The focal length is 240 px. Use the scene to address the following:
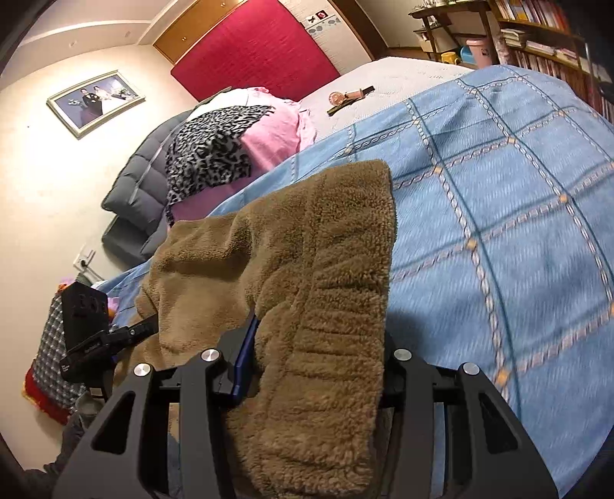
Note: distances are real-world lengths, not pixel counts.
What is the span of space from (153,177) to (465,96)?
5.787ft

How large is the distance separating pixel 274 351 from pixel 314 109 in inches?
70.11

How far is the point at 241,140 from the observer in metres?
0.813

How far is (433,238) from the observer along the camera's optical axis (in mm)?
220

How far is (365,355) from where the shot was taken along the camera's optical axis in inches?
2.67

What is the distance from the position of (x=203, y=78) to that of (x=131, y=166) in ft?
7.239

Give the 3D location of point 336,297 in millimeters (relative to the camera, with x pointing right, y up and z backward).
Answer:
(11, -16, -81)

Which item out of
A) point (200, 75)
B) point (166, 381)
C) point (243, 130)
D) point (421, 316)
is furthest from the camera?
point (200, 75)

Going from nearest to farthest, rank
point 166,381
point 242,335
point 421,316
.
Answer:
point 166,381 < point 242,335 < point 421,316

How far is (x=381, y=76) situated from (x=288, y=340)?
175.6 centimetres

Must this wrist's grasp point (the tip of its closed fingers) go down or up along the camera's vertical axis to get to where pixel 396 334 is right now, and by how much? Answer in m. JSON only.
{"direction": "down", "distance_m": 0.037}

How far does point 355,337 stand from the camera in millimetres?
72

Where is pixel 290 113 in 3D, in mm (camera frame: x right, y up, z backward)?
(-87, 898, -1351)

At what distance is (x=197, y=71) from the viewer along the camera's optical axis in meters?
2.323

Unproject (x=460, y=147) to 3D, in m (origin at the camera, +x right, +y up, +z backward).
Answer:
(0.213, 0.142, -0.246)

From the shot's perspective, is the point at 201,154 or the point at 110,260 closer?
the point at 201,154

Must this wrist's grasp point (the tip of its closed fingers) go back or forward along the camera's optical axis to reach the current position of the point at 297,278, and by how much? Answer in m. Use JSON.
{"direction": "back", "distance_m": 0.037}

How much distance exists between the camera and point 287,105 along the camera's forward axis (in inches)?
59.55

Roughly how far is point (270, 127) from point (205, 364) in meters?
1.072

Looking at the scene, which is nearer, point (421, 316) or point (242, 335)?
point (242, 335)

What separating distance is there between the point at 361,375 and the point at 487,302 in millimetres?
162

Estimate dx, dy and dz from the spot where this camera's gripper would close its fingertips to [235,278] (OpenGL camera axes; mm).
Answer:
(-45, 19, -16)

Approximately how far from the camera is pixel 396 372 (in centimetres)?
7.0

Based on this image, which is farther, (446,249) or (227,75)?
(227,75)

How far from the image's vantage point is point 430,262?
20.8cm

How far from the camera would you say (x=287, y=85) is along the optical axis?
8.211 feet

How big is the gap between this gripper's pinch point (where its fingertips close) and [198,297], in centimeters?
8.0
